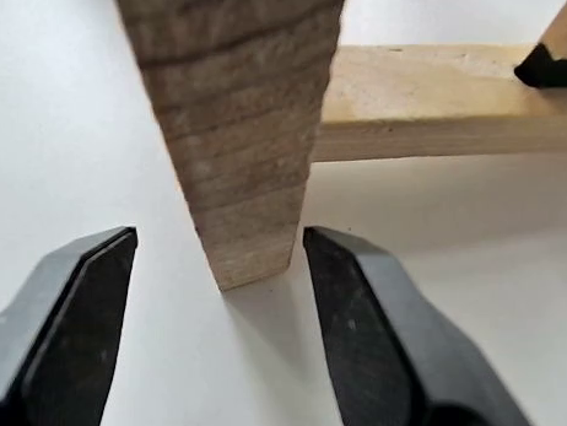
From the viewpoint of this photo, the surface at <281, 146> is 7 cm away.
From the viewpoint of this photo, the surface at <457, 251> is 14 cm away.
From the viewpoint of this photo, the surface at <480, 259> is 14 cm away.
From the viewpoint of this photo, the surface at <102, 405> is 7 cm away.
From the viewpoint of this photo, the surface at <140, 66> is 4 cm away.
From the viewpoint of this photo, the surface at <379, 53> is 12 cm away.
